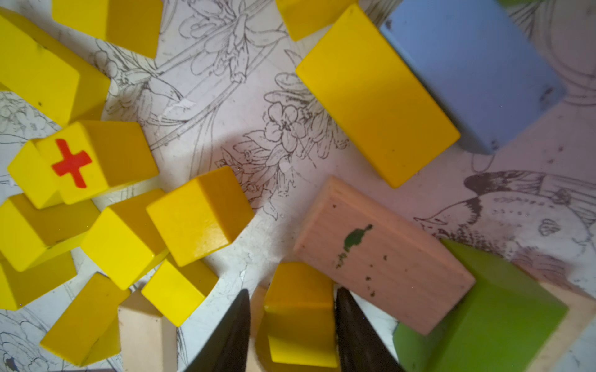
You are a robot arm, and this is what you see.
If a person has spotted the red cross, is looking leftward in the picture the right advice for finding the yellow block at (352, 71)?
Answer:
No.
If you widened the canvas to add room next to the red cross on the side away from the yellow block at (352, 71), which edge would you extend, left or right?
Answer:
Left.
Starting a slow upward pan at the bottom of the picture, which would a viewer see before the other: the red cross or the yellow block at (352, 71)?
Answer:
The red cross.
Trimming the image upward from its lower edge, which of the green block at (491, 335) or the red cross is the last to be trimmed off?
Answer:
The red cross.
